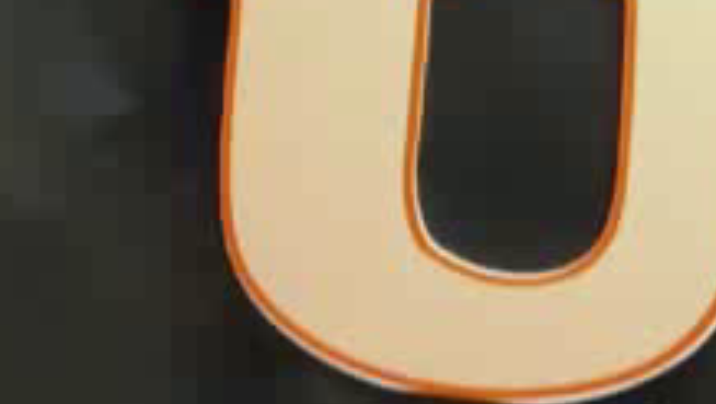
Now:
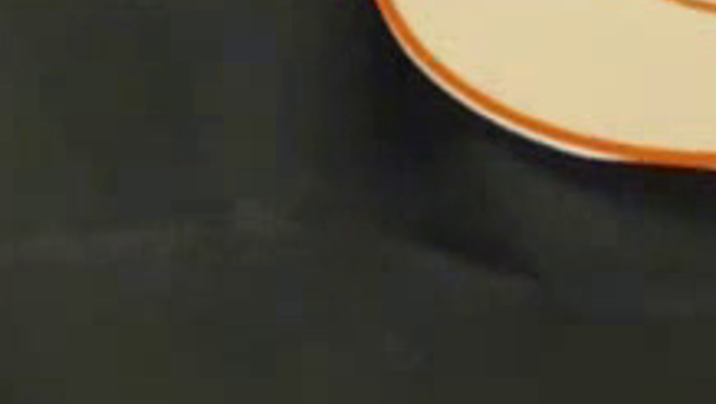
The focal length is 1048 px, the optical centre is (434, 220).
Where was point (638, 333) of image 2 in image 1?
out of view
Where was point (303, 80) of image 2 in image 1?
[171, 305]
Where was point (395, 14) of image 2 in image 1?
[244, 270]
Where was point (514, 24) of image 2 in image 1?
[336, 285]
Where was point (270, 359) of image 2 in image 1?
out of view
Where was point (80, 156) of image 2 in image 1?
out of view
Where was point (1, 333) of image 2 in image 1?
out of view
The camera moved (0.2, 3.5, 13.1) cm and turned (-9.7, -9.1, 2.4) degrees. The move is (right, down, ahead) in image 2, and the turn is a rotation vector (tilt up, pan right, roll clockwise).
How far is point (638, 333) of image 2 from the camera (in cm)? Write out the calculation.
In image 1: out of view, so can't triangulate
Depth ≈ 47.4 cm
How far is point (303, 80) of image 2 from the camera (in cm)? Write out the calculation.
In image 1: (171, 305)
Lens distortion: too large to triangulate
Depth ≈ 50.3 cm
